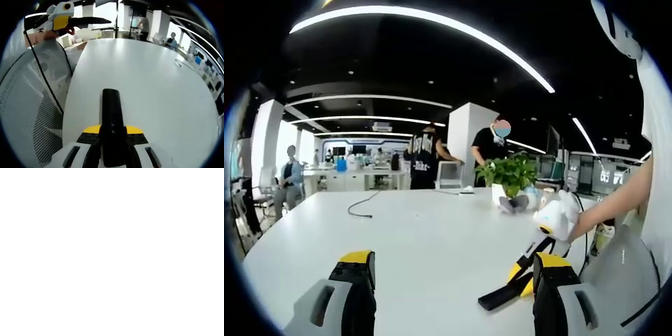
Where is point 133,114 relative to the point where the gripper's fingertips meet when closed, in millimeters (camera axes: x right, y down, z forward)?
(31, -5, 10)

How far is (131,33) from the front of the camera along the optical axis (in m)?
1.610

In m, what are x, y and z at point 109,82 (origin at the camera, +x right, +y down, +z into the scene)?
(-0.008, -0.019, 0.191)

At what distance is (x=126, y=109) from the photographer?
0.145 m

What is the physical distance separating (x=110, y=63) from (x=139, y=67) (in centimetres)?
10.8

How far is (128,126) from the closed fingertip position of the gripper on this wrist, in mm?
33

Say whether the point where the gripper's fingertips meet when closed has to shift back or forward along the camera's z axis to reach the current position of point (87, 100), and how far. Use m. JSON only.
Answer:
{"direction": "forward", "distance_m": 0.026}

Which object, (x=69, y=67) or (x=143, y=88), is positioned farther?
(x=69, y=67)

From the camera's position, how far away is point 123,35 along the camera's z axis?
183.0 centimetres

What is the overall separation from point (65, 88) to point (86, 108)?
9.8cm

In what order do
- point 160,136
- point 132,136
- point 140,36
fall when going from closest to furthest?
point 132,136
point 160,136
point 140,36

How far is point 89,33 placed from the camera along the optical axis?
249.9 centimetres

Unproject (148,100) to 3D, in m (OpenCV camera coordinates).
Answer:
(0.085, 0.025, 0.160)

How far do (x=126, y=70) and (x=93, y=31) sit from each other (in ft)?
11.570

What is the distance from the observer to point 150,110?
0.474 feet

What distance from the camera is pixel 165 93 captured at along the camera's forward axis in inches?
6.96

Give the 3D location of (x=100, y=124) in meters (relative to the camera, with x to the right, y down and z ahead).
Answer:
(-0.022, 0.063, 0.124)

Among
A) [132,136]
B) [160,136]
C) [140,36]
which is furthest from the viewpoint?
[140,36]

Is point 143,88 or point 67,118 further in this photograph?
point 143,88

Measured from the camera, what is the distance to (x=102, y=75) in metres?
0.209

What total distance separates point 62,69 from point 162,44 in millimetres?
2893

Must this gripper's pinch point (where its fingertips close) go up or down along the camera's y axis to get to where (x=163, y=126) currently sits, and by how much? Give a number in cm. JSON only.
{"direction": "down", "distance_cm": 2.4}

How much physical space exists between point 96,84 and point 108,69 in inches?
2.75

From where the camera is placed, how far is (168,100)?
0.160 metres

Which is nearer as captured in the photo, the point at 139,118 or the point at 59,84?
the point at 139,118

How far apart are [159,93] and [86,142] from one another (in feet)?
0.654

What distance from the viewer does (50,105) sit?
127 millimetres
